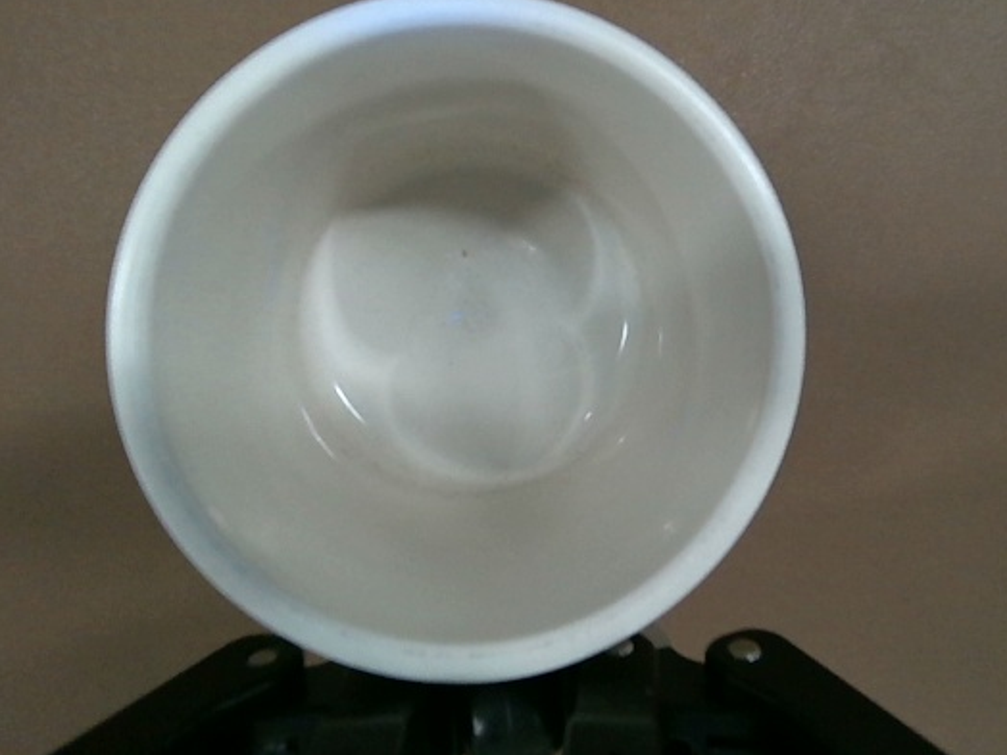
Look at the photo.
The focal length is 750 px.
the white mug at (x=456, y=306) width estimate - 0.096 m
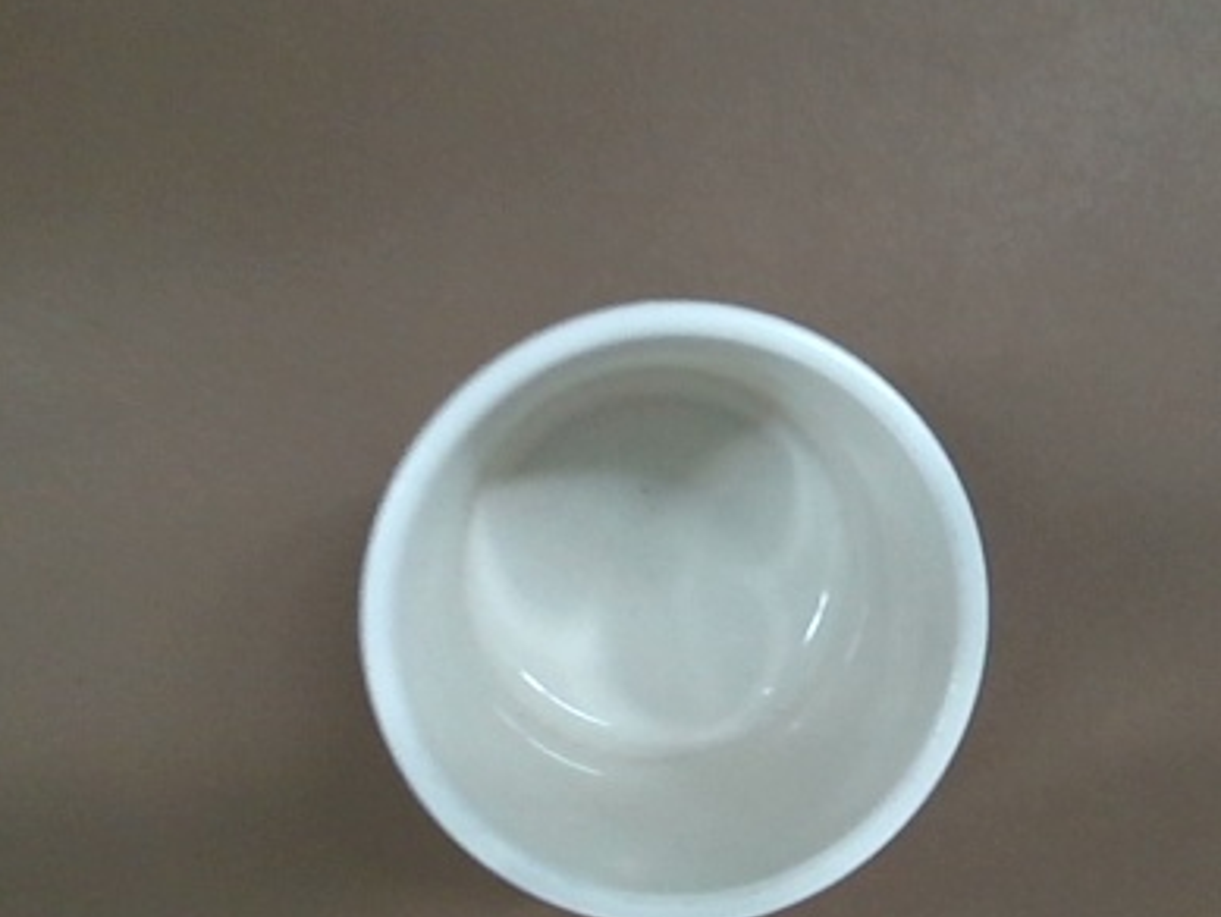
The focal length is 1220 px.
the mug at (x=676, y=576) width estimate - 0.097 m
